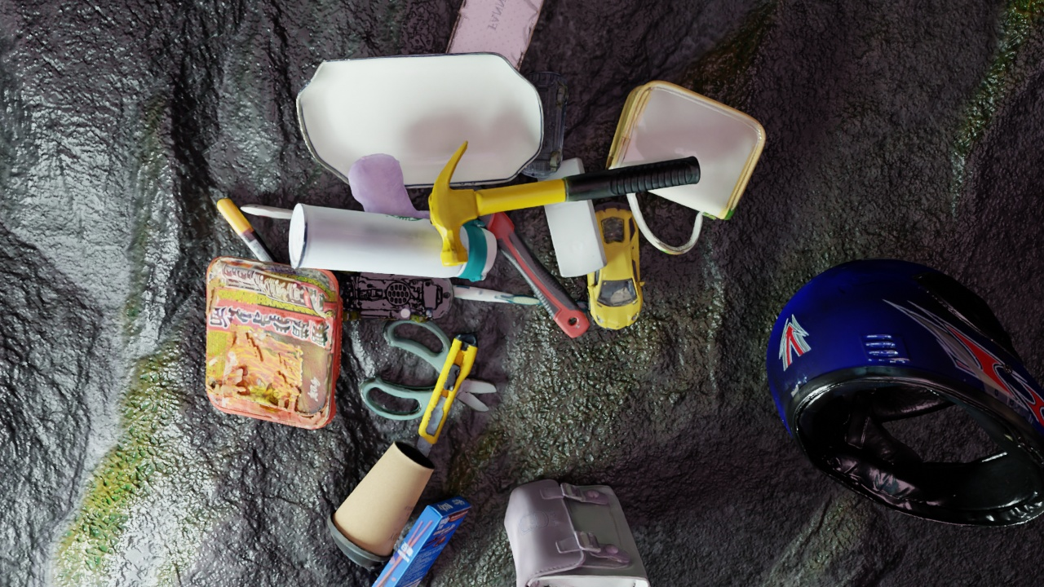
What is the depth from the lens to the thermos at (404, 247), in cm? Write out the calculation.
Edge pixels: (288, 234), (496, 251)
Actual span across the line of sight ~ 22.9 cm
Span in pixels = sqrt((496 - 288)**2 + (251 - 234)**2) = 209 px
Focal length ~ 750 px
Depth = focal length * actual span / span in pixels = 750 * 22.9 / 209 = 82.2 cm
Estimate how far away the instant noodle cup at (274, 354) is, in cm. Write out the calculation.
Edge pixels: (275, 263), (276, 423)
Actual span across the line of sight ~ 18.2 cm
Span in pixels = sqrt((276 - 275)**2 + (423 - 263)**2) = 160 px
Depth = focal length * actual span / span in pixels = 750 * 18.2 / 160 = 85.3 cm
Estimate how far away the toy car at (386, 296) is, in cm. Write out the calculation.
Edge pixels: (341, 295), (454, 296)
Actual span across the line of sight ~ 13.4 cm
Span in pixels = sqrt((454 - 341)**2 + (296 - 295)**2) = 113 px
Depth = focal length * actual span / span in pixels = 750 * 13.4 / 113 = 88.9 cm
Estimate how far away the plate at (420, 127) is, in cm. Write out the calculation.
Edge pixels: (298, 123), (543, 113)
Actual span across the line of sight ~ 26.9 cm
Span in pixels = sqrt((543 - 298)**2 + (123 - 113)**2) = 245 px
Depth = focal length * actual span / span in pixels = 750 * 26.9 / 245 = 82.3 cm
